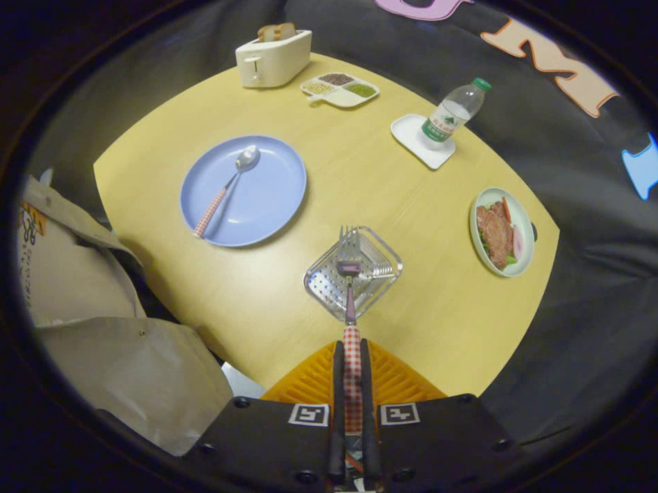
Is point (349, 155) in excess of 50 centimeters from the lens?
no

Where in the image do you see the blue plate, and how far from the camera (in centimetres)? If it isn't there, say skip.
(274, 197), 34.2 centimeters

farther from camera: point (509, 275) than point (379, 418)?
yes

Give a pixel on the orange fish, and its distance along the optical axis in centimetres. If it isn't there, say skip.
skip

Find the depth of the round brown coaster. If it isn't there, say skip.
skip

